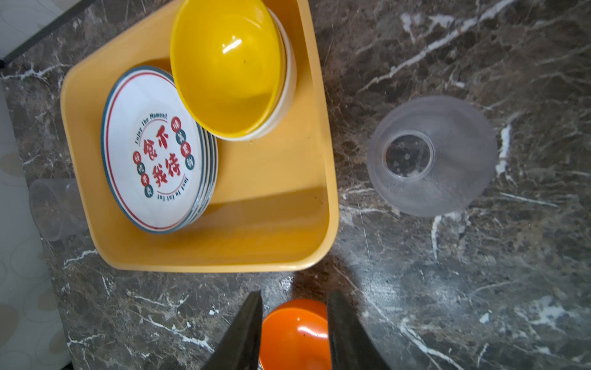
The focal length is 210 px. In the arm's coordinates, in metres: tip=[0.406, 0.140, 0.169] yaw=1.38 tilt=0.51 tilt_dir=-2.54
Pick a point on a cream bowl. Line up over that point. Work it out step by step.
Cream bowl: at (289, 73)
Spot straight below the gripper: (330, 237)
Offset right in the image ≈ -0.037 m
Offset up in the image ≈ 0.126 m
Image right, in the arm's axes = (cos(yaw), sin(yaw)) = (cos(1.38), sin(1.38)) = (0.190, 0.982)
Image up, in the arm's axes = (-sin(yaw), cos(yaw)) = (-0.982, 0.190)
Move = offset right × image right + offset up × image up = -0.037 × (0.190, 0.982) + 0.126 × (-0.982, 0.190) = (-0.131, -0.012) m
Target = tip + move = (0.406, 0.140) + (-0.131, -0.012) = (0.275, 0.128) m
Length of the move = √((-0.131)² + (-0.012)²) = 0.132 m
Lined up before moving (within 0.02 m)? 0.132 ≥ 0.02, so no
